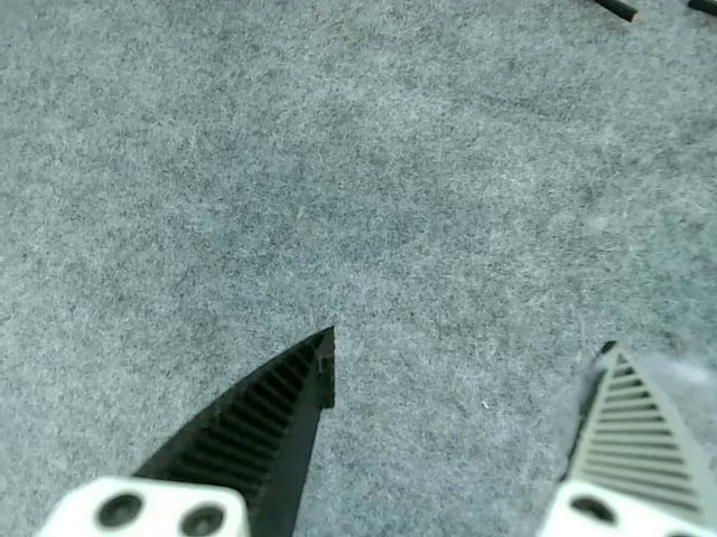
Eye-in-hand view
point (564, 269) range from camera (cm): 18.7
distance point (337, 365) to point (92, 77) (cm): 18.8
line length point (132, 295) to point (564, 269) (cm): 18.6
